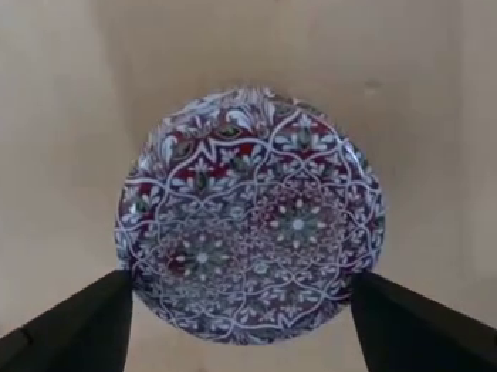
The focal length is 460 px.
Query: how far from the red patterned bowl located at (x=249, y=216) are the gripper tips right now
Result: about 0.020 m
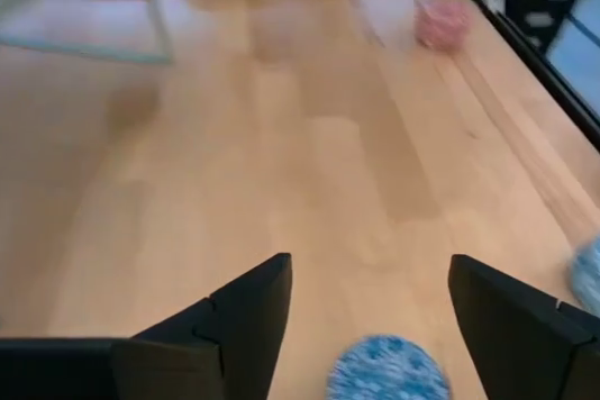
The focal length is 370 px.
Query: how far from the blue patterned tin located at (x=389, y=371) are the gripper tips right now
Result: about 0.108 m
